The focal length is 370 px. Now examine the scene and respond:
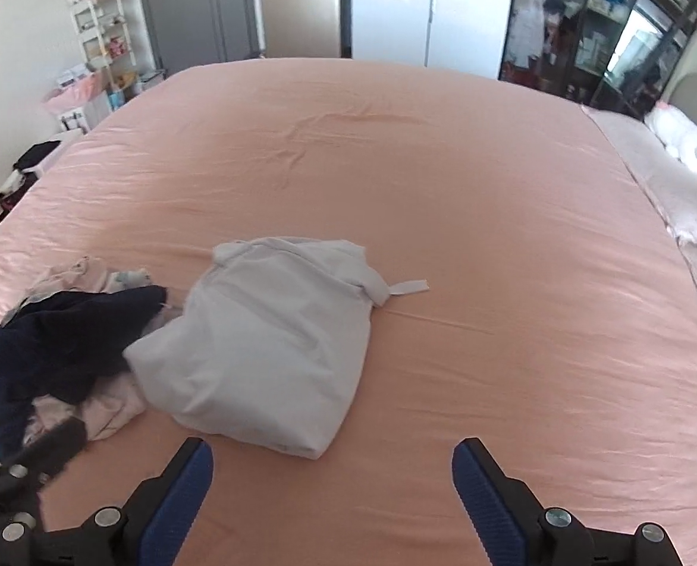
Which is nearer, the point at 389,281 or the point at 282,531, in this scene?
the point at 282,531

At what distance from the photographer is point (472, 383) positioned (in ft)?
1.08

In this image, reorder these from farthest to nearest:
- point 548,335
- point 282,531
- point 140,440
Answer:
point 548,335 > point 140,440 > point 282,531

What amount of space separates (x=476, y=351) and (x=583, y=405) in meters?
0.13

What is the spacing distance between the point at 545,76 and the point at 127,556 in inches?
87.92

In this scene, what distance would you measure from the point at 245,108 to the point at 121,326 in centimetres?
64.6

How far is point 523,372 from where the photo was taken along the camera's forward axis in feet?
1.11

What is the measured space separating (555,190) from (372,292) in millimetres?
448

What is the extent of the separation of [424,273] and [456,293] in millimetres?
44

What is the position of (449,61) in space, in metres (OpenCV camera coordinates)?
(0.516, -1.159, 1.592)

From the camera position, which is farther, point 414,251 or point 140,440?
point 414,251

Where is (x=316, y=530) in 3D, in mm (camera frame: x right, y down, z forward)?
(-24, 191, 237)

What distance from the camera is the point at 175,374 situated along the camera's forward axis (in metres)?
0.24

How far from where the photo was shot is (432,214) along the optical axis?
0.50 metres

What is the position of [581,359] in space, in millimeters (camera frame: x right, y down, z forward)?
(266, 75, 349)

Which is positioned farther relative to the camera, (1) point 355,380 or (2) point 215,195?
(2) point 215,195

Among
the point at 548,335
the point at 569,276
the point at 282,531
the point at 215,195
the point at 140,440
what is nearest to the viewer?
the point at 282,531

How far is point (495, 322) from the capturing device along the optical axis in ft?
1.25

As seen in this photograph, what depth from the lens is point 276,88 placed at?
853mm

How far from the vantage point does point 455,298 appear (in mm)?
401

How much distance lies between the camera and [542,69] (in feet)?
5.03

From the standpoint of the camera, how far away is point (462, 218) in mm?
499

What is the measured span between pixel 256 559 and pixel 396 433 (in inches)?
6.33
